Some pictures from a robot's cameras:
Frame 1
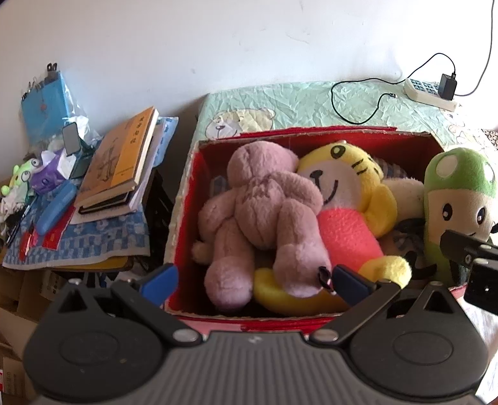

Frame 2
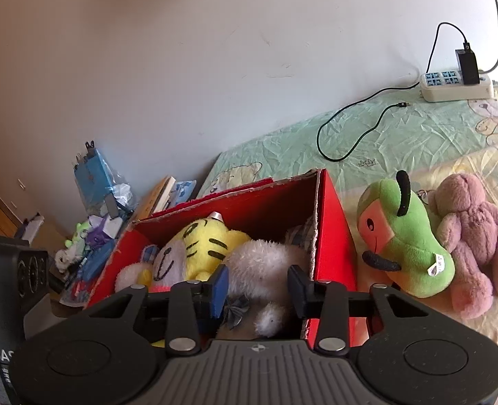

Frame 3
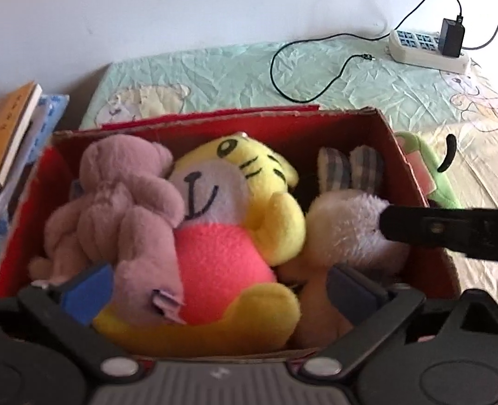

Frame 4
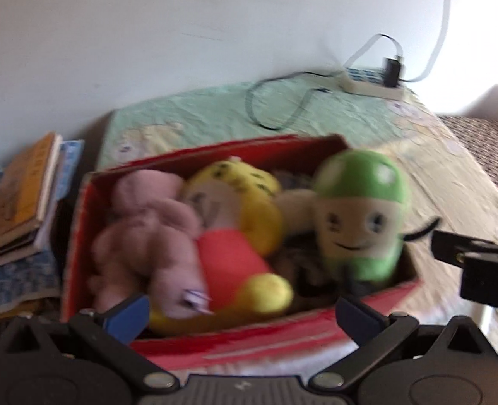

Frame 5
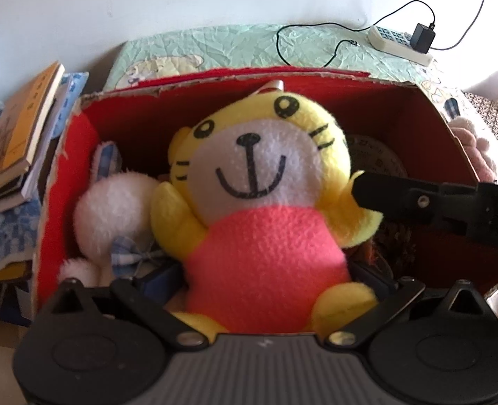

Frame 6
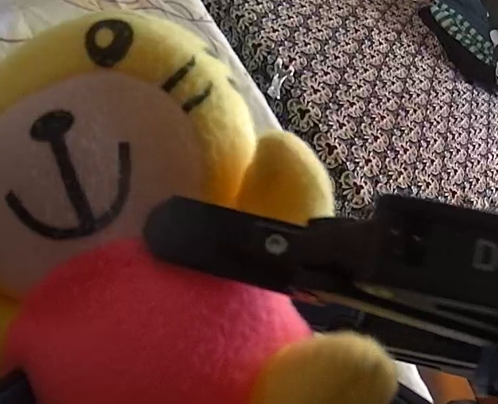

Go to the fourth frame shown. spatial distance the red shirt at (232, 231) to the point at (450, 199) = 0.403 m
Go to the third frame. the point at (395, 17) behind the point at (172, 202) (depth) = 0.392 m
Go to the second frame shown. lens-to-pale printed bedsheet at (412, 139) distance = 0.350 m
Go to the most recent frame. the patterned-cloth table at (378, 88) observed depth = 0.647 m
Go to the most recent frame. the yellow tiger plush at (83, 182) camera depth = 0.131 m
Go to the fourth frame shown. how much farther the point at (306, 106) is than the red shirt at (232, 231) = 0.345 m
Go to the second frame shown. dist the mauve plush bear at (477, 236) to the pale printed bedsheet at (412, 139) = 0.240 m
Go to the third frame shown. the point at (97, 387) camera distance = 0.054 m
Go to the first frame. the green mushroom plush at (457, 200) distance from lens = 0.128 m
